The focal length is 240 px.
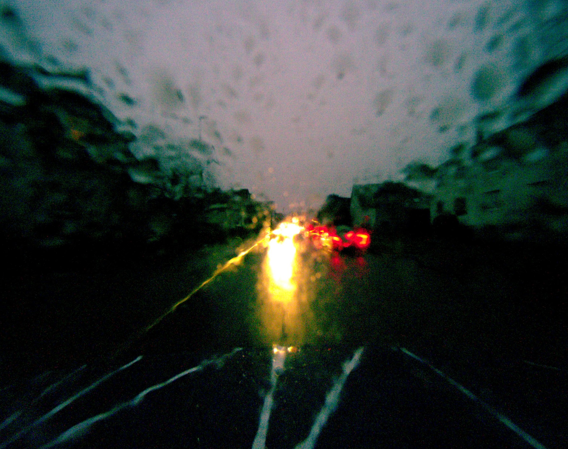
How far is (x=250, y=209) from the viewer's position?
58.8m

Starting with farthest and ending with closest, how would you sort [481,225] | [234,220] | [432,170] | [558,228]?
[234,220], [432,170], [481,225], [558,228]

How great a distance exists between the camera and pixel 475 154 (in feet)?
64.9

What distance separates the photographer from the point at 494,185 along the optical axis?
17627 millimetres

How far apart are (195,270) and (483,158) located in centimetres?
2245

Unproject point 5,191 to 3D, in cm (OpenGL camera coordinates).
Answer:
(-898, 104, -757)

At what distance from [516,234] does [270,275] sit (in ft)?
56.9

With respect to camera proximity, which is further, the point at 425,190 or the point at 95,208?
the point at 425,190

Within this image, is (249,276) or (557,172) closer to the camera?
(249,276)

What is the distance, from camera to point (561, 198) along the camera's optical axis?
12835 millimetres

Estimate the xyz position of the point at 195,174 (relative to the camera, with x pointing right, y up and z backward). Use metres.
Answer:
(-4.34, 2.43, -11.57)

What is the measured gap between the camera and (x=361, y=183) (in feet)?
153

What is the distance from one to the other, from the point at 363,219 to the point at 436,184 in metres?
16.7

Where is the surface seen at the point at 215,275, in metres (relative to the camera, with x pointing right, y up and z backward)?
(-2.28, -1.69, -7.73)

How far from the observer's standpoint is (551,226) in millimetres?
13353

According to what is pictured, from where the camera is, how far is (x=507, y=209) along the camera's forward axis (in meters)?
16.4

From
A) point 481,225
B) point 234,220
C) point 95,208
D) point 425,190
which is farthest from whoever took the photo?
point 234,220

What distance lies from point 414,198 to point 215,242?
37389mm

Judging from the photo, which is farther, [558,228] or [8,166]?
[558,228]

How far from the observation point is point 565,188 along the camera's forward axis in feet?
41.4

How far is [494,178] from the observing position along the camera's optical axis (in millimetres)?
17670

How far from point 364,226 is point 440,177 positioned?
15089mm

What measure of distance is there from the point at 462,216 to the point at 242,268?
21682 millimetres
